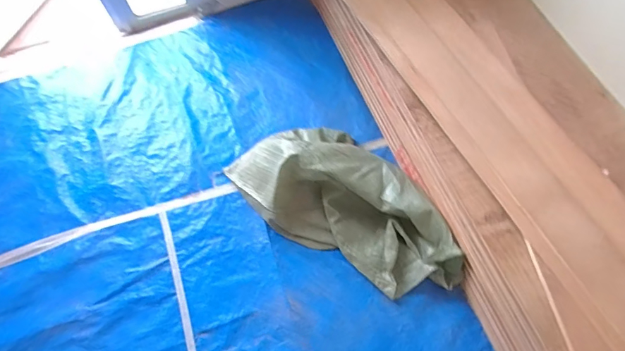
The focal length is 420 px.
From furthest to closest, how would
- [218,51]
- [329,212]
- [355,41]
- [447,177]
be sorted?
[218,51] → [355,41] → [329,212] → [447,177]

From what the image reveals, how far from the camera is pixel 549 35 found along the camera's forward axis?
4.590 feet

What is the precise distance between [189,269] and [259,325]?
0.295 meters

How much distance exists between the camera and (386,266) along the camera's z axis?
132.9 centimetres

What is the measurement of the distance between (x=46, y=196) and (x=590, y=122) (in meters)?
1.784

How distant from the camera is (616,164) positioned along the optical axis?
1.209 m

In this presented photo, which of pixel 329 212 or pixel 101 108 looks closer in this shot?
pixel 329 212

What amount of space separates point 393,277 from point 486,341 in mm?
325

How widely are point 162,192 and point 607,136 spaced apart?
1414mm

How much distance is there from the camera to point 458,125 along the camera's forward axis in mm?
1235

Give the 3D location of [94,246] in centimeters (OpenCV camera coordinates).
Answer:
(-72.5, 23.5, 140.6)

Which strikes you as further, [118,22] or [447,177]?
[118,22]

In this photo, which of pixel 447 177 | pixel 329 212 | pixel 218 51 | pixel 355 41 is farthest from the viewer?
pixel 218 51

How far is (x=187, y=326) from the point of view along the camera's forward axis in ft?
4.305

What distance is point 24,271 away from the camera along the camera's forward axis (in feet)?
4.516

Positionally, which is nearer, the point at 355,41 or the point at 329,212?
the point at 329,212

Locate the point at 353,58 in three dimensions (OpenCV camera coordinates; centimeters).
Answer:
(15.7, -44.3, 160.7)

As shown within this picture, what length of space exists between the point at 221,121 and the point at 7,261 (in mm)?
842

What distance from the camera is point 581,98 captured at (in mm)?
1288

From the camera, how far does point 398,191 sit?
1313mm

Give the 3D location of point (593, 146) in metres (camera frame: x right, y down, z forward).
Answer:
(0.820, -0.085, 1.236)

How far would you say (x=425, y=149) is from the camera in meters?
1.301

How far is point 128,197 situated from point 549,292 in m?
1.325
